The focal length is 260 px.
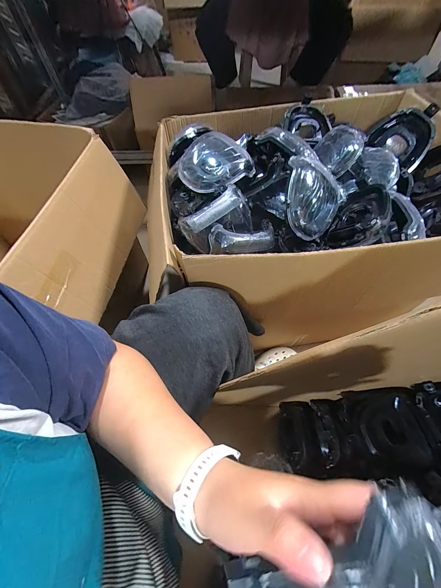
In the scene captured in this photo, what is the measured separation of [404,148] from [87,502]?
788 mm

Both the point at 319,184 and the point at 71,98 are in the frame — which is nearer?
the point at 319,184

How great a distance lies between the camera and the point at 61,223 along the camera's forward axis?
0.494 m

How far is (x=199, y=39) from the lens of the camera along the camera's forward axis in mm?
1385

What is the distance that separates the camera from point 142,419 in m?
0.252

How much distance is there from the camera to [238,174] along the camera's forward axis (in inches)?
19.71

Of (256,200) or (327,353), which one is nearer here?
(327,353)

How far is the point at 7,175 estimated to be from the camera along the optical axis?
32.78 inches

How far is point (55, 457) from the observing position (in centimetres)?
21.1

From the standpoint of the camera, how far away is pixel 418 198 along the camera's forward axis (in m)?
0.533

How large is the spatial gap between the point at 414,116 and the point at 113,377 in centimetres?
71.7

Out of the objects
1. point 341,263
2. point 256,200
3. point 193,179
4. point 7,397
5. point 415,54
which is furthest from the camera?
point 415,54

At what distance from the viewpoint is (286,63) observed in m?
1.308

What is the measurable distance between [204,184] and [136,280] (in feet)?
1.374

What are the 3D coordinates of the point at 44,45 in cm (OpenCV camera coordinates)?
(-73.2, -103.4, 108.3)

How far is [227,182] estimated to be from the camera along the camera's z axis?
49.1 cm

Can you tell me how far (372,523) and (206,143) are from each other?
0.561 m

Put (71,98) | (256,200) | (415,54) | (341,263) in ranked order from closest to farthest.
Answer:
(341,263) < (256,200) < (71,98) < (415,54)

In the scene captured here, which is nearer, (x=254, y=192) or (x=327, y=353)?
(x=327, y=353)

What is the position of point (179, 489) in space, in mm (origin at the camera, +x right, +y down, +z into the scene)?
(-32, 151, 202)

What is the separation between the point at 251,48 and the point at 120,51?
0.632 m

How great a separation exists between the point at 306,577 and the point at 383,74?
5.408 ft

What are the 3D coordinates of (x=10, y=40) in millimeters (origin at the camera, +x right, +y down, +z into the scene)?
(-831, -1004, 1031)
